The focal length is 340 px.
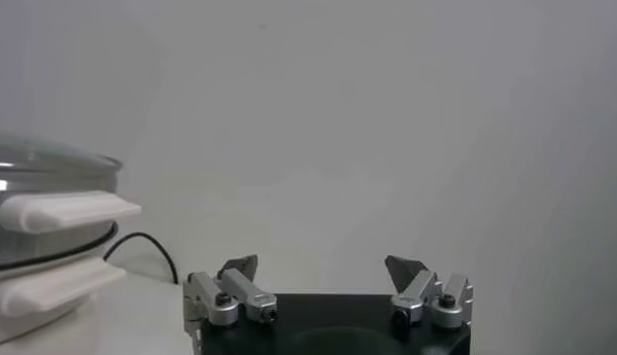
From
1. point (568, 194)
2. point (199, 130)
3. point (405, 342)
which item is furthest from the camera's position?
point (199, 130)

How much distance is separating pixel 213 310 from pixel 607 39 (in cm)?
57.8

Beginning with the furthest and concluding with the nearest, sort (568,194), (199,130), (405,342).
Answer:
(199,130), (568,194), (405,342)

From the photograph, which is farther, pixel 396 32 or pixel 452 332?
pixel 396 32

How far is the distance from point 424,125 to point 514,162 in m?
0.134

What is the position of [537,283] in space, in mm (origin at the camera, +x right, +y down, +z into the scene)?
(322, 149, 470)

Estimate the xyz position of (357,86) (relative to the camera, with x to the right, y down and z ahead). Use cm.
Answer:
(7.7, -14.2, 53.0)

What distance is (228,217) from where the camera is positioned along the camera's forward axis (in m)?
0.582

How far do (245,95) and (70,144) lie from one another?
37.0 centimetres

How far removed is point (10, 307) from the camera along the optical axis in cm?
21.8

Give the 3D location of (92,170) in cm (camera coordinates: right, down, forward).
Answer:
(-18.1, -0.6, 28.0)

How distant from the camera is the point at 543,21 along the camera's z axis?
461 millimetres

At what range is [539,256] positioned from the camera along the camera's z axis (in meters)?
0.468

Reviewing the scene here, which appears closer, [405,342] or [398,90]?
[405,342]

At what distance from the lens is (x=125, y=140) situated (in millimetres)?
623

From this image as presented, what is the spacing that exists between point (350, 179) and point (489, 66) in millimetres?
256

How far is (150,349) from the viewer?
1.320ft

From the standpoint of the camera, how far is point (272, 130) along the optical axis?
0.564 metres

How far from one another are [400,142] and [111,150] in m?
0.522

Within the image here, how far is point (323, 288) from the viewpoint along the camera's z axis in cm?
54.5

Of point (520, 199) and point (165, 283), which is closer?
point (520, 199)

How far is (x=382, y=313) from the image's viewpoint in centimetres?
15.2

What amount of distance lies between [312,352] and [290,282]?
45.0 centimetres
